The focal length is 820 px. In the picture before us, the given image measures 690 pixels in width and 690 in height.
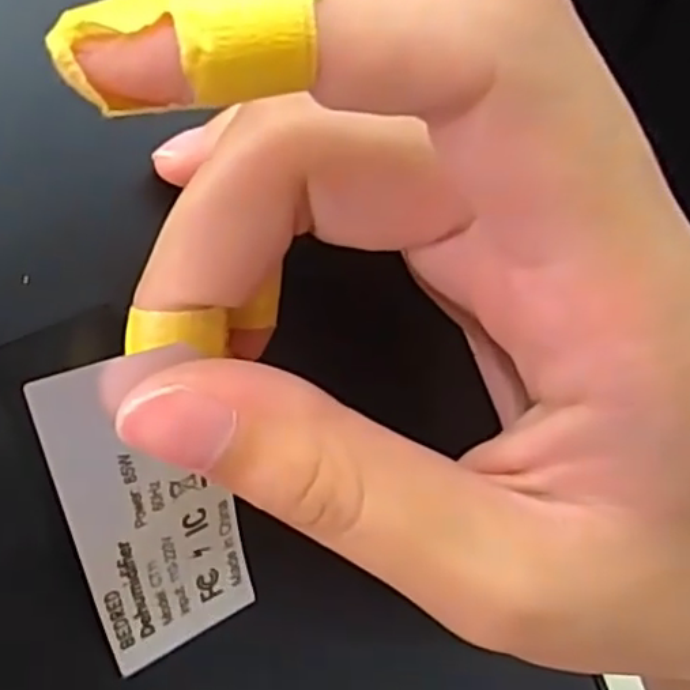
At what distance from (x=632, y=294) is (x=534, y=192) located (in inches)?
0.66

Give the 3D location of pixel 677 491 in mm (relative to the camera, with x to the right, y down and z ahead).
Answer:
(41, 19, 111)

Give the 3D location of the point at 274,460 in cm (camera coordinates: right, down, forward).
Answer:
(-0.9, 1.5, 10.3)

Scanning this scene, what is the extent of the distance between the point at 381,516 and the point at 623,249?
1.70 inches

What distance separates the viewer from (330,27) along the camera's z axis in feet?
0.253

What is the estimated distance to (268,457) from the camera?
0.339ft

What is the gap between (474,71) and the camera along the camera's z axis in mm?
81

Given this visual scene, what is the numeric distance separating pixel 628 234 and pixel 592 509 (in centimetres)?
4.1

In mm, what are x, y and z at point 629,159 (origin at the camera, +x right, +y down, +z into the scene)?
(28, -19, 90)

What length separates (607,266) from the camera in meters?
0.093

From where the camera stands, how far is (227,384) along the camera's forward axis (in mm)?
102

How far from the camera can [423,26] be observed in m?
0.078

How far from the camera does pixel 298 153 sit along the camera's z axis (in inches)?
4.03

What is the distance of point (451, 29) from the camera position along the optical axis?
0.257 feet

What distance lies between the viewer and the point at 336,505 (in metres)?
0.106
